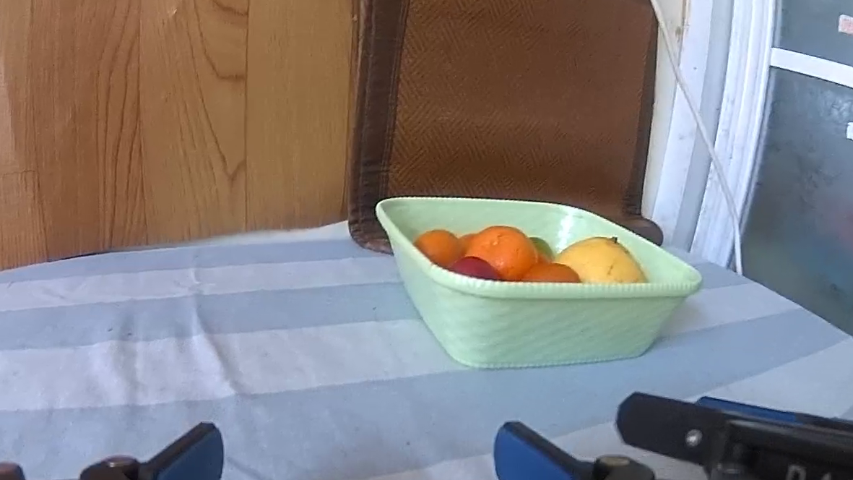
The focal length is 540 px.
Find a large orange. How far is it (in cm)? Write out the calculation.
Location: (503, 248)
Opposite edges: (477, 232), (530, 267)
Size in the image = sqrt((530 - 477)**2 + (267 - 232)**2) = 64 px
Physical size ~ 3.4 cm
Distance from the camera = focal length * physical size / size in the image = 540 * 3.4 / 64 = 28.7 cm
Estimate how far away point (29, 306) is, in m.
0.306
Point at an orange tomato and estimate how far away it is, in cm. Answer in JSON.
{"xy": [446, 241], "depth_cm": 33.2}
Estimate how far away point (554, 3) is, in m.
0.441
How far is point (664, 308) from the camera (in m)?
0.260
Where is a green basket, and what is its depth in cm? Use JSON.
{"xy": [487, 322], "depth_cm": 24.8}
